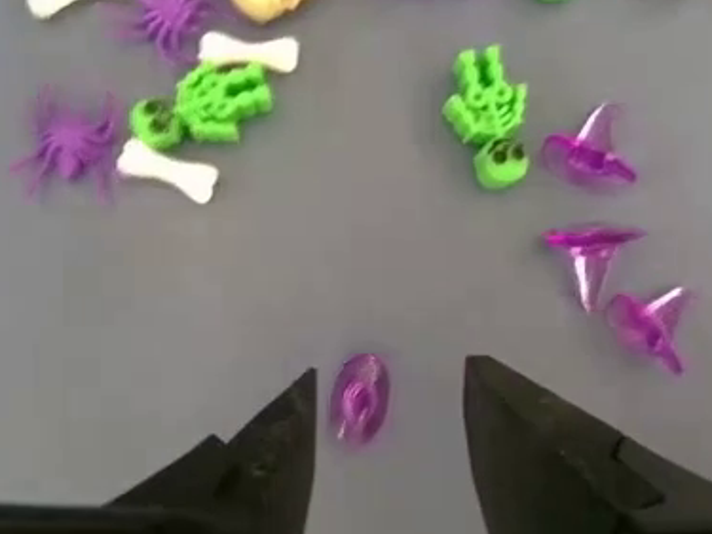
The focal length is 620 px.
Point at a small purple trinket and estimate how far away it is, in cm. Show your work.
Position in the image: (361, 384)
Endpoints: (359, 354), (359, 443)
Span in the image = 443 - 354 = 89 px
Actual span ~ 2.2 cm
Distance = focal length * actual span / span in the image = 620 * 2.2 / 89 = 15.3 cm
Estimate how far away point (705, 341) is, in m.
0.155
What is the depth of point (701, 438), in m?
0.154
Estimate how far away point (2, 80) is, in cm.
15.9
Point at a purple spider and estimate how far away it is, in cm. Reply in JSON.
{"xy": [74, 137], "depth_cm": 15.5}
